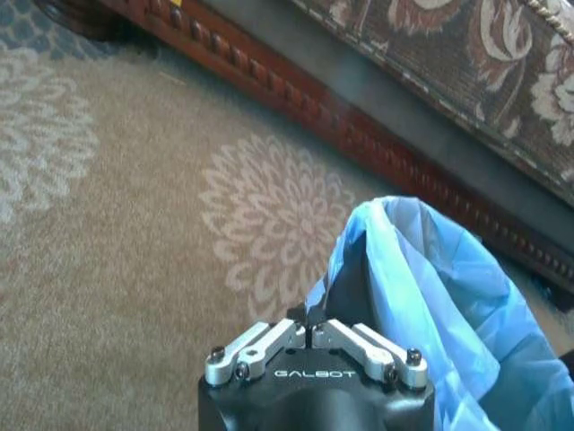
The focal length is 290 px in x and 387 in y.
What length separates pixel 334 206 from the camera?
0.718 meters

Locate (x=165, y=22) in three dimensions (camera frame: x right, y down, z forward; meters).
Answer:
(-0.241, -0.279, 0.554)

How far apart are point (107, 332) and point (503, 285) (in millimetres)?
426

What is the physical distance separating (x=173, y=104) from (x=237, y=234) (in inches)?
10.85

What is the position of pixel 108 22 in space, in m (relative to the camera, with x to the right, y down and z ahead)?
(-0.384, -0.305, 0.605)

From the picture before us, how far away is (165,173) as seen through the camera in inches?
19.98

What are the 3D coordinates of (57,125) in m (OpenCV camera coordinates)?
(-0.367, -0.109, 0.453)

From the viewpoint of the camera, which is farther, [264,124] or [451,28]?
[264,124]

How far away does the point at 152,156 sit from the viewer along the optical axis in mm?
514

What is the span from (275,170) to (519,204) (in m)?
0.688

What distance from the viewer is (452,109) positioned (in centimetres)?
56.7

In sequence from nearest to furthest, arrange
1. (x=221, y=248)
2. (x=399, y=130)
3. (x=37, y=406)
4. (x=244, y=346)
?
(x=244, y=346), (x=37, y=406), (x=221, y=248), (x=399, y=130)

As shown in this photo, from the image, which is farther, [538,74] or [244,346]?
[538,74]

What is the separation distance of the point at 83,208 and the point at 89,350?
0.523ft

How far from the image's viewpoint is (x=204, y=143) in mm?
601

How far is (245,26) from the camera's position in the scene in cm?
57.4

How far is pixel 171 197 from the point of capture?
1.600ft

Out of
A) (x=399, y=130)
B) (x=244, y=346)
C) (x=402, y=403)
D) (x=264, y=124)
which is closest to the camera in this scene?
(x=402, y=403)

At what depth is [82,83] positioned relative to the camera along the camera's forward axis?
524 millimetres

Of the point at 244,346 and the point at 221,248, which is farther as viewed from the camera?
the point at 221,248

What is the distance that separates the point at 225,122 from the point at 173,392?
0.462 metres

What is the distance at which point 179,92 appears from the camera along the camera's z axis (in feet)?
2.128

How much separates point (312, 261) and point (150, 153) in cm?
33.4
